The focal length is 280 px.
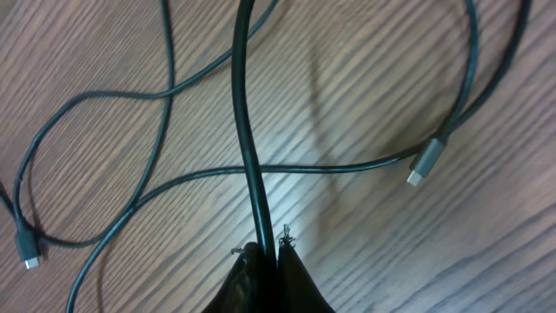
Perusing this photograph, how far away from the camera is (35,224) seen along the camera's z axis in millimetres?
234

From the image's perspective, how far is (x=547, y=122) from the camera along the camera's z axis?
0.157 meters

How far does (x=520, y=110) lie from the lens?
160mm

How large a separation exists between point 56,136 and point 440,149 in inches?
11.26

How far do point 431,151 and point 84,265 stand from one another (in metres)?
0.266

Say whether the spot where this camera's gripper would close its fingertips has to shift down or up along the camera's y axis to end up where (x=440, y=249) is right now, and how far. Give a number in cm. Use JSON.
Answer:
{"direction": "down", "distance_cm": 2.2}

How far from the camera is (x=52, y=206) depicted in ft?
0.756

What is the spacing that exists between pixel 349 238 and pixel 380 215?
0.95 inches

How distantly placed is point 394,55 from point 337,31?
3.9cm

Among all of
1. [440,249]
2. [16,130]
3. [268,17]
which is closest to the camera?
[440,249]

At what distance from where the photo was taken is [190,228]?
0.668ft

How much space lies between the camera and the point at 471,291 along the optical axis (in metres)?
0.164

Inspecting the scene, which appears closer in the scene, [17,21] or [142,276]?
[142,276]

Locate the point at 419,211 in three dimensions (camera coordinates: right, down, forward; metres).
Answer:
(0.087, 0.034, 0.171)

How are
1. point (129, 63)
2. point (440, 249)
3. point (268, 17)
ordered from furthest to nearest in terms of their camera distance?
1. point (129, 63)
2. point (268, 17)
3. point (440, 249)

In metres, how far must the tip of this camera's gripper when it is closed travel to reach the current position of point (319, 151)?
0.101

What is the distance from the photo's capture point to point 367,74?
0.178m

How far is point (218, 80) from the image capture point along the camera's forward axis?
19.9 cm

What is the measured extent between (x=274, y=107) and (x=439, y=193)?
11.6 cm

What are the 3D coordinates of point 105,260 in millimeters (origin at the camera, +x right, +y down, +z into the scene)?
(-133, 82, 219)

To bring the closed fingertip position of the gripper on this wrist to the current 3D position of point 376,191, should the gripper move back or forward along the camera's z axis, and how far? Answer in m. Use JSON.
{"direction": "forward", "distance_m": 0.081}

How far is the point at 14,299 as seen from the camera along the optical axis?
23.8 centimetres

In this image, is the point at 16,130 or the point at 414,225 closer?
the point at 414,225

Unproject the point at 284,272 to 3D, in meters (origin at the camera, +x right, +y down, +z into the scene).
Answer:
(0.002, 0.030, 0.073)

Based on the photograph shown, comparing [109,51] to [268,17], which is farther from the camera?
[109,51]

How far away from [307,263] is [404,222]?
6.7 cm

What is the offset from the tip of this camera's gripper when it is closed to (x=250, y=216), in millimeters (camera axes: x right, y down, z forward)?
(-17, 7, 99)
